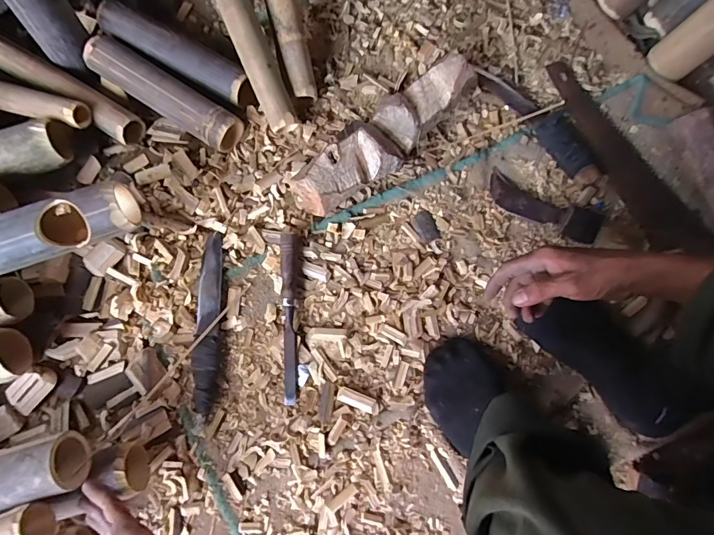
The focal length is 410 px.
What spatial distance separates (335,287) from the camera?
605mm

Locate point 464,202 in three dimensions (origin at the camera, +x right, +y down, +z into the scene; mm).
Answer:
(168, -101, 640)

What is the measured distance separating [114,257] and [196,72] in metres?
0.309

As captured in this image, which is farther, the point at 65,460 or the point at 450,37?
the point at 450,37

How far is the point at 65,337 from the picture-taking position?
0.586 metres

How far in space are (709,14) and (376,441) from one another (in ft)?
2.546

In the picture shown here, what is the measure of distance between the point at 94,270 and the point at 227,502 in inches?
14.87

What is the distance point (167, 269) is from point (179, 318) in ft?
0.244

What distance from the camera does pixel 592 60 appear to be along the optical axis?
0.702 metres

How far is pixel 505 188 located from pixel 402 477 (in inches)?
17.78

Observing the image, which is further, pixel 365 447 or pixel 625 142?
pixel 625 142

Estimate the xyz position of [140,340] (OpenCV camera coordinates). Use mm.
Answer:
(-310, 105, 590)

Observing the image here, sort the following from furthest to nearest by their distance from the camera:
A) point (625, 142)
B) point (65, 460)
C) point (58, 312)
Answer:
point (625, 142), point (58, 312), point (65, 460)

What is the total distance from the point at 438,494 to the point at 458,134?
53.8 centimetres

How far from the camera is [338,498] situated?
546 millimetres

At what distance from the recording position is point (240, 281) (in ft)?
2.015

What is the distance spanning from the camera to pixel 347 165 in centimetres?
59.9

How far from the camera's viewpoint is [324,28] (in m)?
0.705

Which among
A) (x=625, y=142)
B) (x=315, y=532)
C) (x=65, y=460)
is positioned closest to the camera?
(x=65, y=460)

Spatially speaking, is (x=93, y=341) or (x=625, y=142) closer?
(x=93, y=341)

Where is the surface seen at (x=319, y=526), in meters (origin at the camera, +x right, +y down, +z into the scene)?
(-0.049, 0.341, 0.540)

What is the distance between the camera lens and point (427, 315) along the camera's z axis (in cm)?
59.9

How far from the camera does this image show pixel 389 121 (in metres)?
0.624
